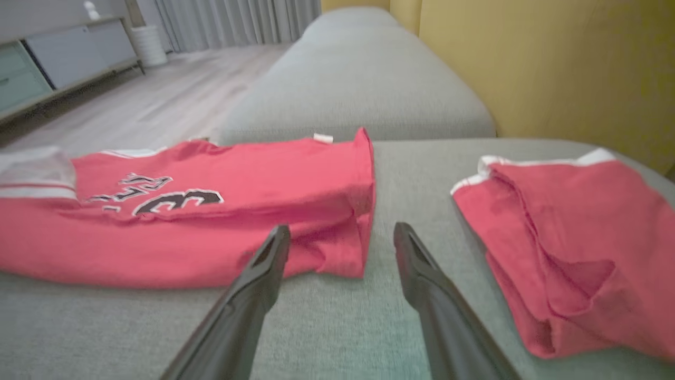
In this picture, how far from the camera is the red shorts at [569, 227], in cm? Number only.
15.0

From this vantage point, how far off is the yellow backrest at [553, 68], in cm? Number only.
38.2

how far between the yellow backrest at [553, 68] and the red shorts at [569, 227]
(in cm) Number only.
37.8

i need the depth for the jersey at [237, 174]
(in cm) Number only.
27.9

What's farther from the viewpoint: point [90, 126] or point [550, 352]?
point [90, 126]

So how far away from us is point [64, 85] in this picture, in cm? Number only.
170.2

Tell me the distance from the camera to point [431, 171]. (in cm) Number only.
26.9

Looking at this photo, what's the depth of point [59, 362], in cm? Number only.
14.2

